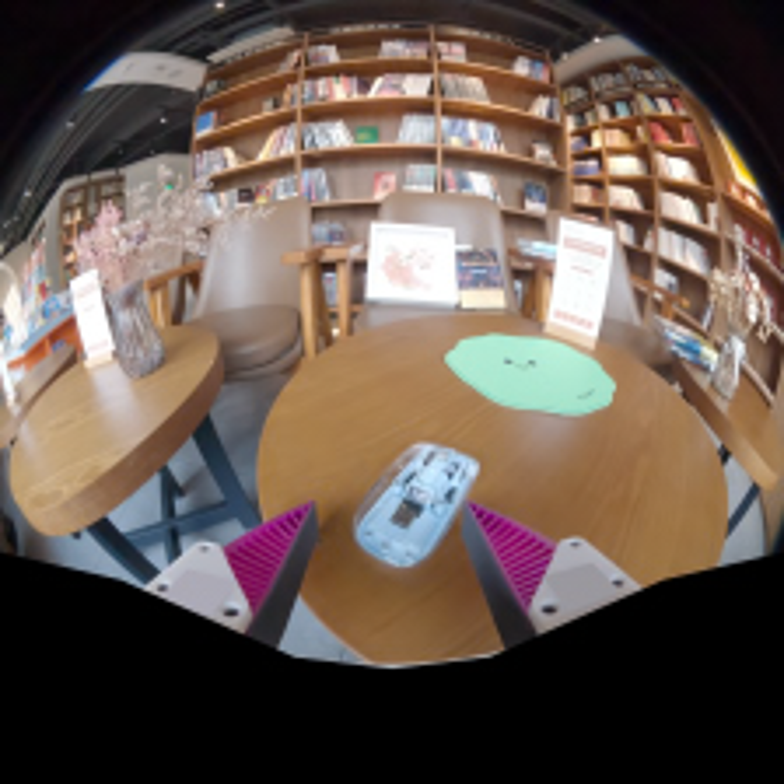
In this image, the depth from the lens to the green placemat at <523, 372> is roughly 38 centimetres.
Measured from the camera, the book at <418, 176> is 155 centimetres away.
